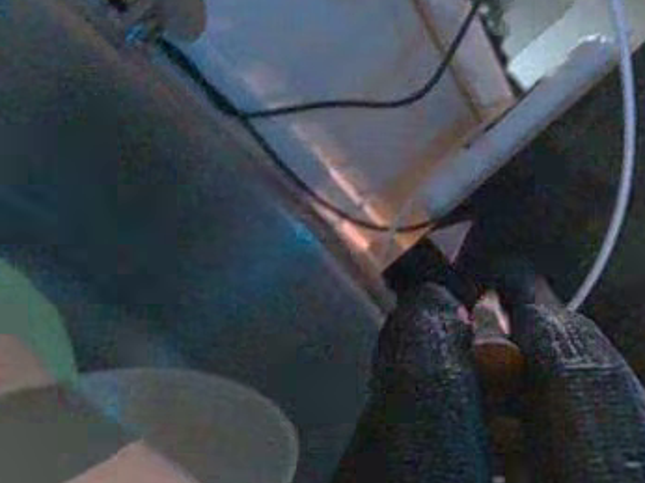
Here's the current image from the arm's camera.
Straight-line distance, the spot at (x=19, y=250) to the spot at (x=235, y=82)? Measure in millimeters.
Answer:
229mm
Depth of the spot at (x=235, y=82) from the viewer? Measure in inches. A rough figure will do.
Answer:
26in
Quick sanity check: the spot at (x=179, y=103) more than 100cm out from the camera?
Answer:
nope
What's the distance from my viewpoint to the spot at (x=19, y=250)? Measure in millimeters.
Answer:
539mm
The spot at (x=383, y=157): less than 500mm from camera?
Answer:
nope
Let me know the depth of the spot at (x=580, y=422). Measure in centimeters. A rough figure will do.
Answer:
7cm
